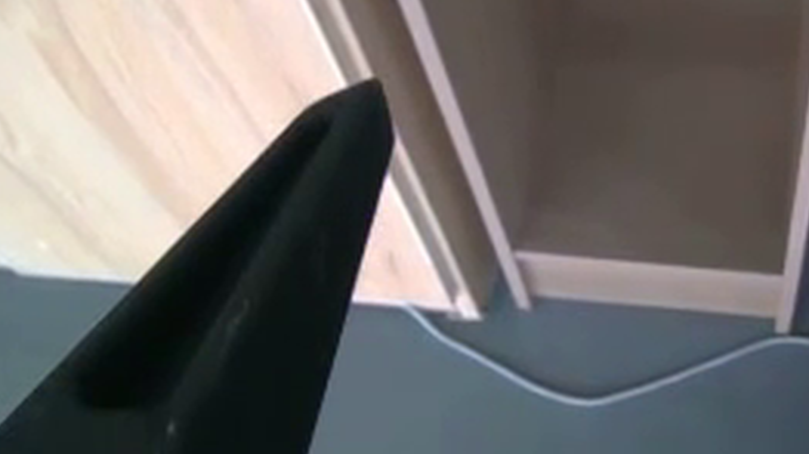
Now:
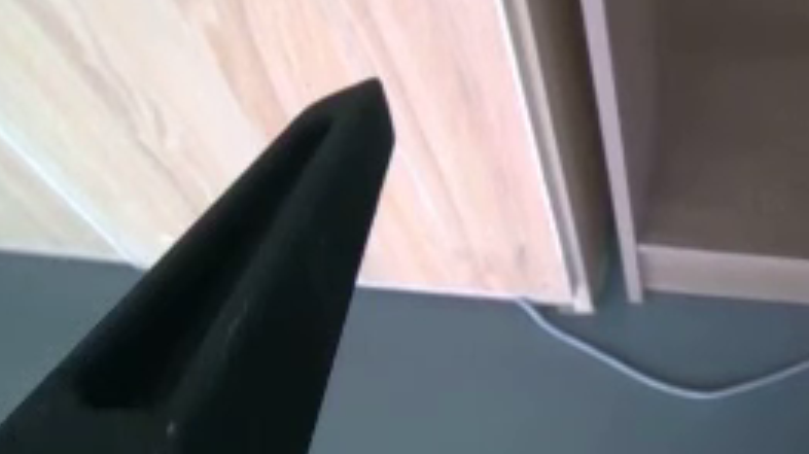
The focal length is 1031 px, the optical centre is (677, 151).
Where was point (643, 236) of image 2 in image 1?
[520, 243]
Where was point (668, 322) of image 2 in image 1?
[555, 329]
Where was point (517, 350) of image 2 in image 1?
[404, 357]
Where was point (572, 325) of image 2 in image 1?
[460, 332]
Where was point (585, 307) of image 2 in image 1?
[471, 313]
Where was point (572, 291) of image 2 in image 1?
[451, 298]
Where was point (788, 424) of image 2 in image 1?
[669, 431]
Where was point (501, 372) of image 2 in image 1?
[385, 378]
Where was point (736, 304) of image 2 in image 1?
[624, 310]
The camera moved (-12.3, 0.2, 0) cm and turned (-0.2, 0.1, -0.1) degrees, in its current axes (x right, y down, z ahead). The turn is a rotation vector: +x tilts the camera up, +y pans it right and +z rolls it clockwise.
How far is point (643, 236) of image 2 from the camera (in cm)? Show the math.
Same point in image 1: (520, 243)
Lens distortion: small
Corrected for the turn = (520, 243) rotated by (0.2, -0.1, 0.1) degrees = (518, 239)
Shift in x = 518 − 643 = -125 px
Pixels from centre = 518 − 677 = -159 px
Depth = (focal length × move right − pixels from centre × move ahead) ÷ shift = (1031 × (-12.3) − (-159) × 0) ÷ (-125) = (-12681.3 − 0) ÷ (-125) = -12681.3 ÷ (-125) = 101.5 cm
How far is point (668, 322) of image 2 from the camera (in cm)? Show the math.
Same point in image 1: (555, 329)
Lens distortion: small
Corrected for the turn = (555, 329) rotated by (0.2, -0.1, 0.1) degrees = (553, 325)
Shift in x = 553 − 668 = -115 px
Pixels from centre = 553 − 677 = -124 px
Depth = (focal length × move right − pixels from centre × move ahead) ÷ shift = (1031 × (-12.3) − (-124) × 0) ÷ (-115) = (-12681.3 − 0) ÷ (-115) = -12681.3 ÷ (-115) = 110.3 cm
